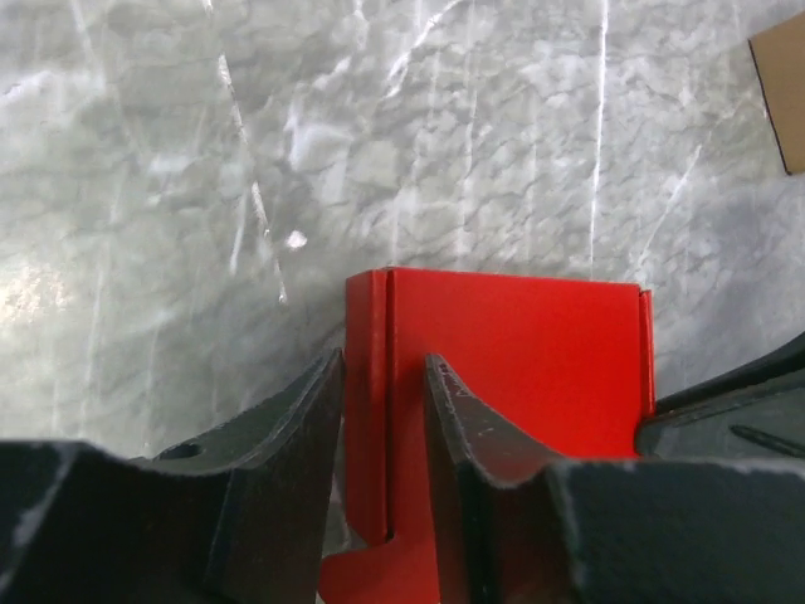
Relative to the end effector, the brown cardboard box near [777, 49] falls on the right.
Projected onto the approach axis, the distance from the fingertips to the brown cardboard box comes to 23.5 cm.
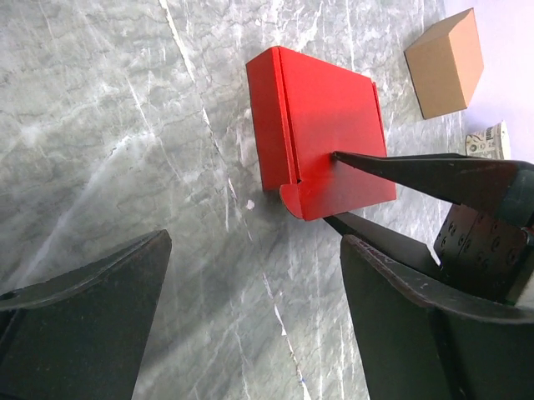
Relative to the end effector, the brown cardboard box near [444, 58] falls on the right.
Projected onto the approach axis, the distance from the fingertips to the brown cardboard box comes to 29.3 cm.
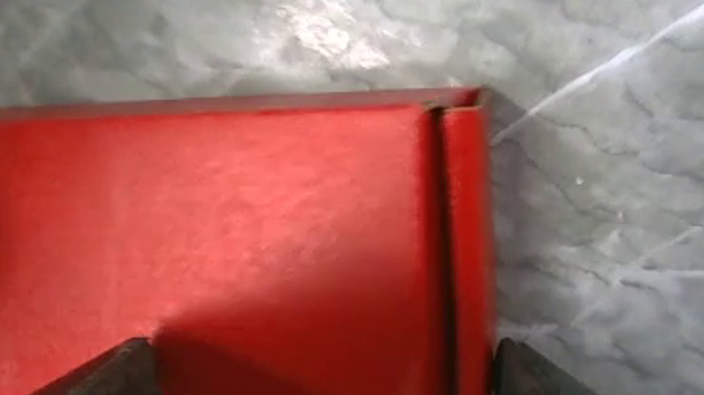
Projected onto the approach axis, the distance from the fingertips to the red paper box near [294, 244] comes to 0.6 cm.
